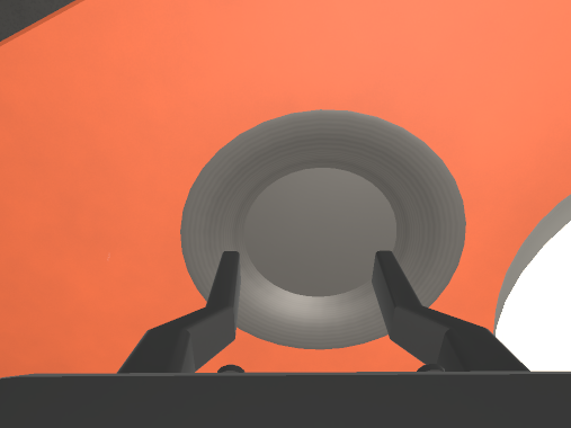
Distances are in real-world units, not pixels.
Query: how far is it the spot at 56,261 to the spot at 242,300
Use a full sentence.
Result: The distance separating the spot at 56,261 and the spot at 242,300 is roughly 118 mm.
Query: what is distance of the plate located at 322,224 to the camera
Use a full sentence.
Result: From the lens, the plate located at 322,224 is about 242 mm away.
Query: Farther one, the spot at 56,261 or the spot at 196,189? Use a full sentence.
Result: Between the spot at 56,261 and the spot at 196,189, the one lying at greater depth is the spot at 56,261.
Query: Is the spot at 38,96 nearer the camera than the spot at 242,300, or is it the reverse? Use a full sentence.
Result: Of the spot at 38,96 and the spot at 242,300, nearest the camera position is the spot at 38,96.
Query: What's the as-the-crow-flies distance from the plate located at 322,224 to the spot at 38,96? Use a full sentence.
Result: distance from the plate located at 322,224 to the spot at 38,96 is roughly 163 mm
